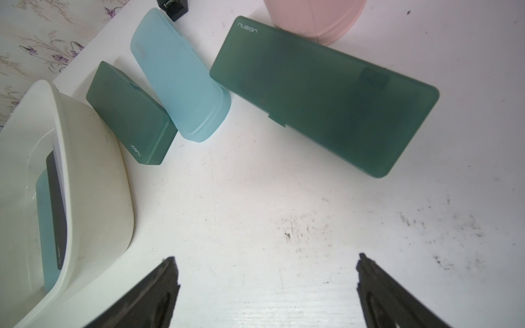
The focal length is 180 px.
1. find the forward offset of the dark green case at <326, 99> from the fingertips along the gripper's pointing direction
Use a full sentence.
The dark green case at <326, 99> lies ahead of the gripper tips, along the gripper axis, by 0.094 m.
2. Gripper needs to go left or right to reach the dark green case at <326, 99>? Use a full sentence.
Relative to the end effector, the dark green case at <326, 99> falls on the right.
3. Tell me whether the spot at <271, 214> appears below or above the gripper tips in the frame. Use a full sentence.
In the frame, the spot at <271, 214> is above the gripper tips.
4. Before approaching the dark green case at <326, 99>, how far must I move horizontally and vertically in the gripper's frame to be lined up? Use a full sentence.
The sideways and vertical offset from the gripper's axis to the dark green case at <326, 99> is 0.051 m right and 0.064 m up.
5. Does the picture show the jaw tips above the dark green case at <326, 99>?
No.
